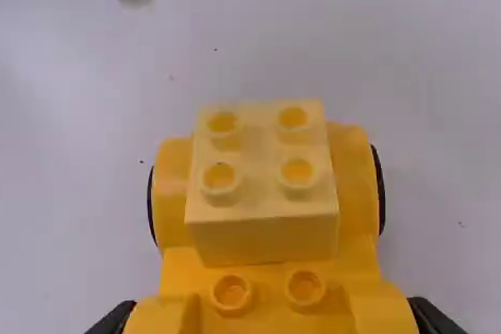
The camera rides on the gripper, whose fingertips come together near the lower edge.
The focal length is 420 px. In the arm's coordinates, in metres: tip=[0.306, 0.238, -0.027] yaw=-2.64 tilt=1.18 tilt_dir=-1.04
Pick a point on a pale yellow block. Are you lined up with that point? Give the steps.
Pale yellow block: pixel (262, 182)
Going straight down, the gripper lands at: (278, 323)
Offset right in the image ≈ 0.000 m
Offset up in the image ≈ 0.014 m
Image right, in the arm's axes = (cos(yaw), sin(yaw)) = (cos(-2.64), sin(-2.64)) = (-0.877, -0.481)
Image up, in the arm's axes = (-sin(yaw), cos(yaw)) = (0.481, -0.877)
Move = offset right × image right + offset up × image up = 0.000 × (-0.877, -0.481) + 0.014 × (0.481, -0.877) = (0.007, -0.012) m
New position = tip + move = (0.306, 0.238) + (0.007, -0.012) = (0.313, 0.226) m
Distance to move = √(0.007² + (-0.012)²) = 0.014 m
Lined up (within 0.02 m)? 0.014 < 0.02, so yes
